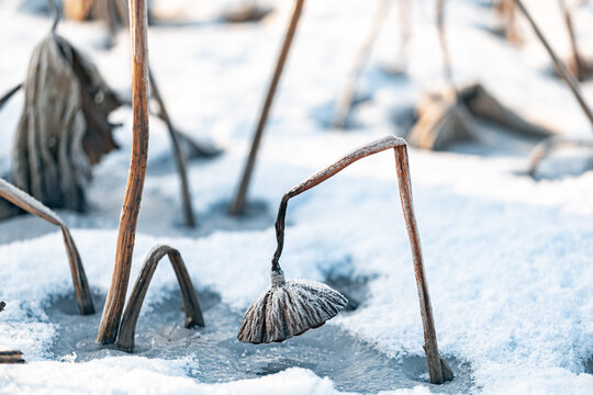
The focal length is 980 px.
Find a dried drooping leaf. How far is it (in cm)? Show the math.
Position in the image: (60, 125)
Opposite edges: (54, 206), (67, 42)
Size in the image = √((67 − 54)² + (206 − 42)²) = 165 px
Physical size ≈ 24.6 cm
Distance = focal length × physical size / size in the image = 980 × 24.6 / 165 = 146.1 cm
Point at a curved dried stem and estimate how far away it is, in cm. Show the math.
Position in the image: (413, 235)
Opposite edges: (343, 158), (450, 377)
Size in the image = √((450 − 343)² + (377 − 158)²) = 244 px
Physical size ≈ 22.3 cm
Distance = focal length × physical size / size in the image = 980 × 22.3 / 244 = 89.6 cm
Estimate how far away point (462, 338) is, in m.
1.002
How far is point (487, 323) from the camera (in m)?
1.023
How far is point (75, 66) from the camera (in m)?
1.470
